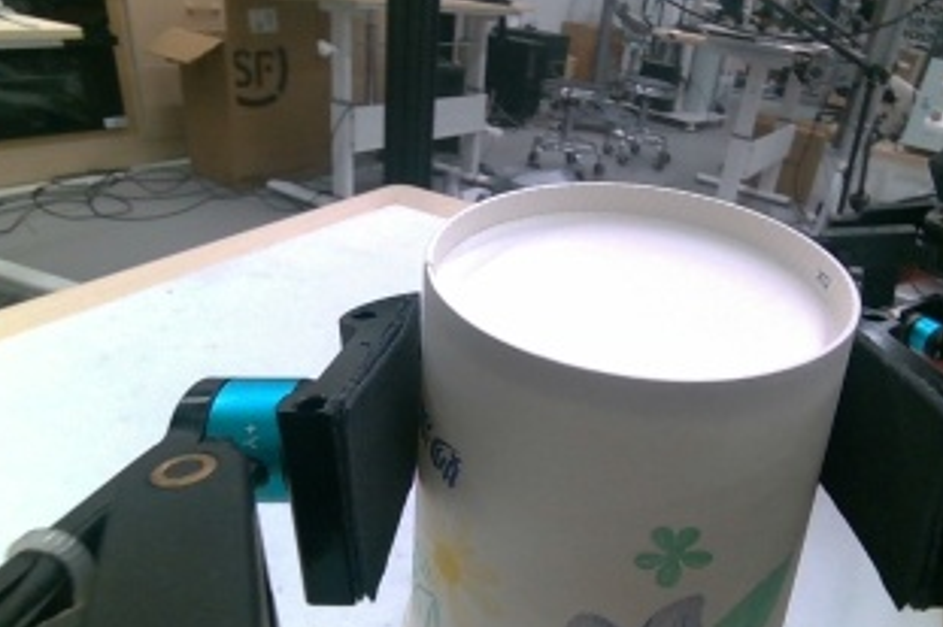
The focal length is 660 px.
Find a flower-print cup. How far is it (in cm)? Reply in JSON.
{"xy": [638, 316], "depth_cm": 8.8}
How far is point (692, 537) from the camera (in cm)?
8.2
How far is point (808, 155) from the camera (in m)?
3.240
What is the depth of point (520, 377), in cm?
7.7
